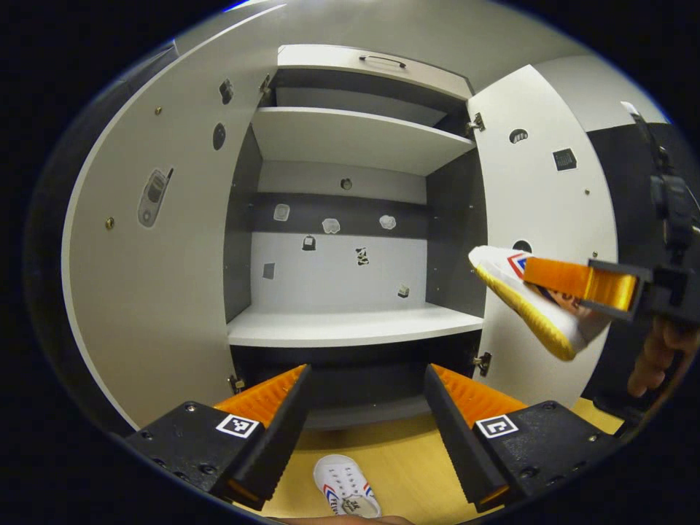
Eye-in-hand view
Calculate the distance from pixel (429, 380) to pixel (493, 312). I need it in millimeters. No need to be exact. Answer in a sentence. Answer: The segment joining pixel (429, 380) and pixel (493, 312) has a length of 304 millimeters.
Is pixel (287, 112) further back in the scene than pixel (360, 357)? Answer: No.
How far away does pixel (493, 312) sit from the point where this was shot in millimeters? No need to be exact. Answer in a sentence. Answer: In this image, the depth of pixel (493, 312) is roughly 354 millimeters.
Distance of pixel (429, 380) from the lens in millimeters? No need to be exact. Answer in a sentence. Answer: The distance from the camera to pixel (429, 380) is 131 millimeters.
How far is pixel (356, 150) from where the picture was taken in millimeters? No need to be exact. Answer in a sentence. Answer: Seen from the camera, pixel (356, 150) lies at a depth of 496 millimeters.
